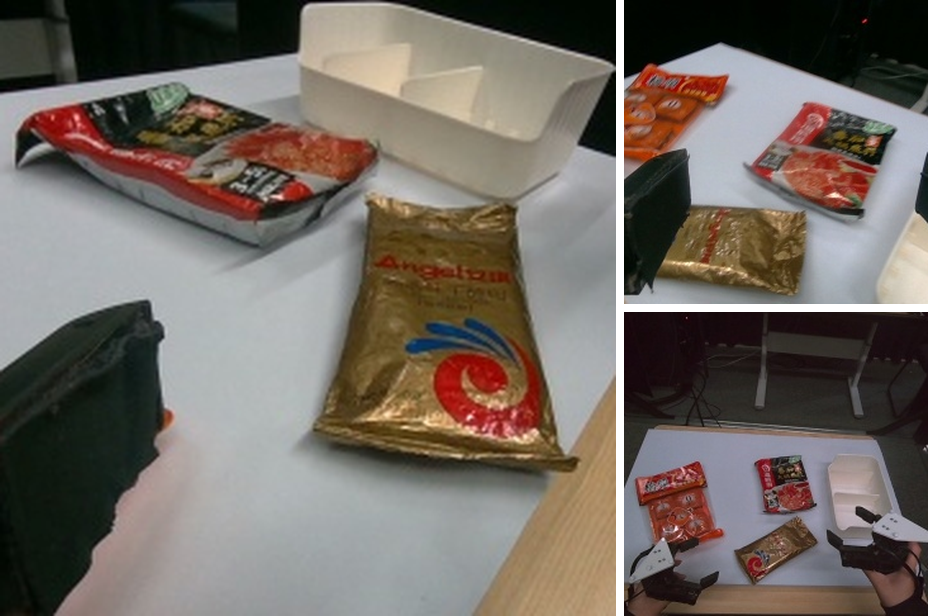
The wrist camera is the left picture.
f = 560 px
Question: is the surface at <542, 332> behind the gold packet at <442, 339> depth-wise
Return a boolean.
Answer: True

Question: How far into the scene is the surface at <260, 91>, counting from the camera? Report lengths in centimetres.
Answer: 55.9 cm.

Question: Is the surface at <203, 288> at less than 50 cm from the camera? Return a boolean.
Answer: True

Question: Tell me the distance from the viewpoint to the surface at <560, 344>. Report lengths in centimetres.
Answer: 27.3 cm.

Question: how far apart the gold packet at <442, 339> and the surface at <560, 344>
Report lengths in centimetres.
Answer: 8.7 cm.

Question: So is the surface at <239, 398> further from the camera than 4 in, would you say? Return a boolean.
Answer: True

